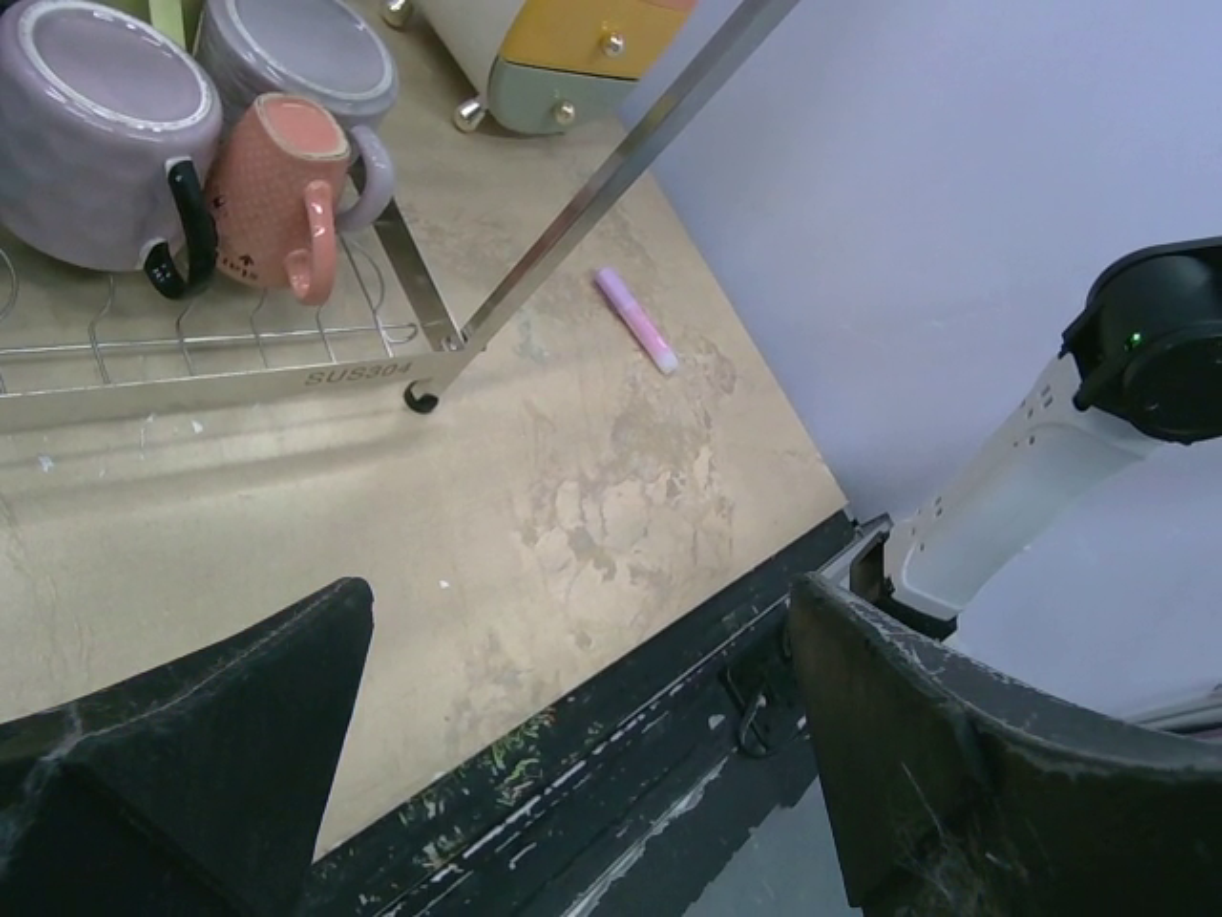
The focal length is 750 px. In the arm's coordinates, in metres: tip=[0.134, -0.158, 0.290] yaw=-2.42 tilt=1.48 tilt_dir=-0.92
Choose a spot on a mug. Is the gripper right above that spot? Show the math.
Mug: pixel (277, 176)
Going straight down, the gripper lands at: (203, 815)
Error right in the image ≈ -0.076 m, after correcting for the viewing angle (in raw pixels, the point is right of the landing spot)
Error up in the image ≈ 0.263 m
Image right, in the arm's axes = (cos(yaw), sin(yaw)) = (cos(-2.42), sin(-2.42)) = (-0.751, -0.661)
Image up, in the arm's axes = (-sin(yaw), cos(yaw)) = (0.661, -0.751)
Move = error right × image right + error up × image up = -0.076 × (-0.751, -0.661) + 0.263 × (0.661, -0.751) = (0.231, -0.147) m
Target = tip + move = (0.134, -0.158) + (0.231, -0.147) = (0.365, -0.305) m
Length of the move = √(0.231² + (-0.147)²) = 0.274 m
Lined up (within 0.02 m)? 0.274 ≥ 0.02, so no
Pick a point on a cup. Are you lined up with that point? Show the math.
Cup: pixel (308, 48)
Going straight down, the gripper lands at: (203, 815)
Error right in the image ≈ -0.089 m, after correcting for the viewing angle (in raw pixels, the point is right of the landing spot)
Error up in the image ≈ 0.356 m
Image right, in the arm's axes = (cos(yaw), sin(yaw)) = (cos(-2.42), sin(-2.42)) = (-0.751, -0.661)
Image up, in the arm's axes = (-sin(yaw), cos(yaw)) = (0.661, -0.751)
Move = error right × image right + error up × image up = -0.089 × (-0.751, -0.661) + 0.356 × (0.661, -0.751) = (0.302, -0.209) m
Target = tip + move = (0.134, -0.158) + (0.302, -0.209) = (0.436, -0.367) m
Length of the move = √(0.302² + (-0.209)²) = 0.367 m
Lined up (within 0.02 m)? 0.367 ≥ 0.02, so no
